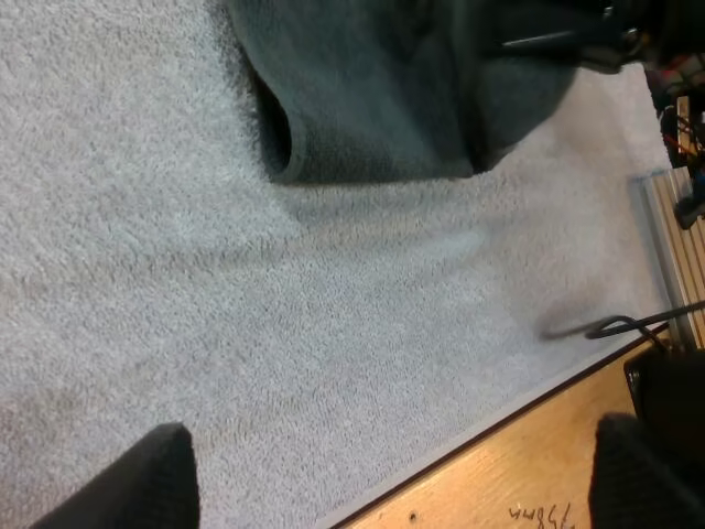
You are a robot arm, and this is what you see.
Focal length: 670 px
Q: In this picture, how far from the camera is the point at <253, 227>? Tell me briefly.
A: About 33.8cm from the camera.
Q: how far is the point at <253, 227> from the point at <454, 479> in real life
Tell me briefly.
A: Around 19.3cm.
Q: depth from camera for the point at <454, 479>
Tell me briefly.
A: I'd estimate 40.1cm.
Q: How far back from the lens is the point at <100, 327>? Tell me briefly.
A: About 28.1cm from the camera.
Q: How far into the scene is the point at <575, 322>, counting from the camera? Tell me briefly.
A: Around 50.8cm.
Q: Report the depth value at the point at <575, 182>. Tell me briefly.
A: Maybe 53.7cm.
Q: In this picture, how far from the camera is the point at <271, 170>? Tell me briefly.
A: Roughly 35.0cm.
